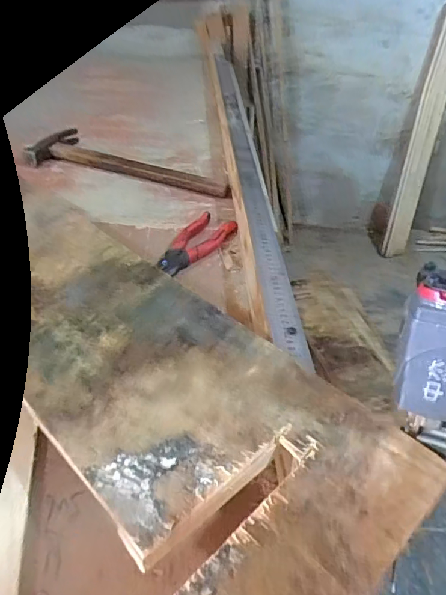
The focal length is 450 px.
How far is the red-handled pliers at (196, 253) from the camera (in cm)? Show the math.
Opposite edges: (165, 273), (233, 221)
Real size across the line of sight ≈ 12.8 cm
Size in the image = sqrt((233 - 165)^2 + (273 - 221)^2) = 86 px
Distance = focal length * real size / size in the image = 450 * 12.8 / 86 = 67.0 cm
